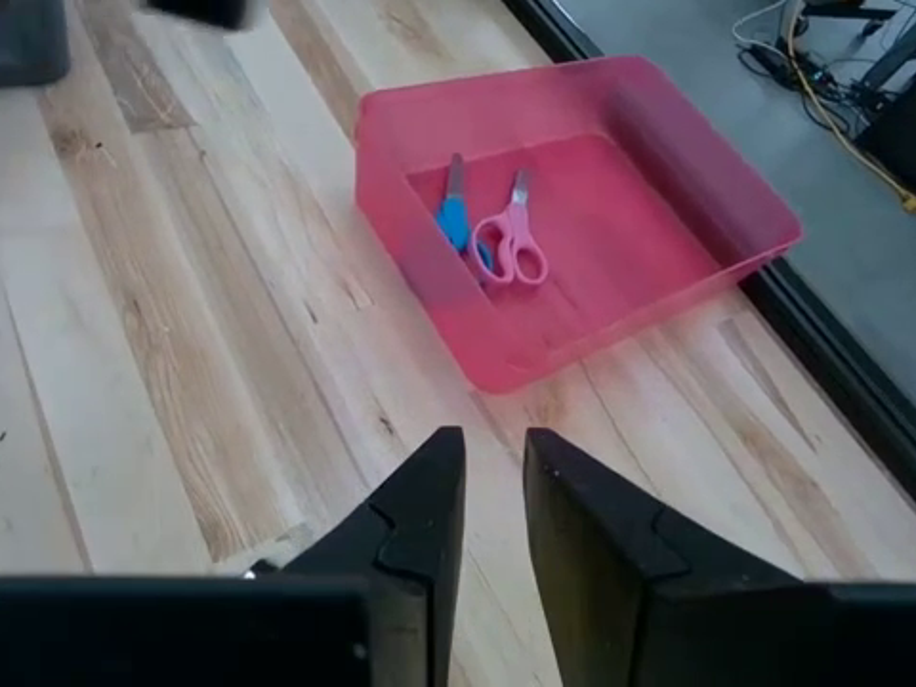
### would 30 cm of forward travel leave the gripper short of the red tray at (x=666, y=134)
Yes

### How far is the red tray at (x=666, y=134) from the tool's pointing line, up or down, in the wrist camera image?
4.2 cm up

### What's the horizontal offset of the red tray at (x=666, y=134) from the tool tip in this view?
16.5 cm to the right

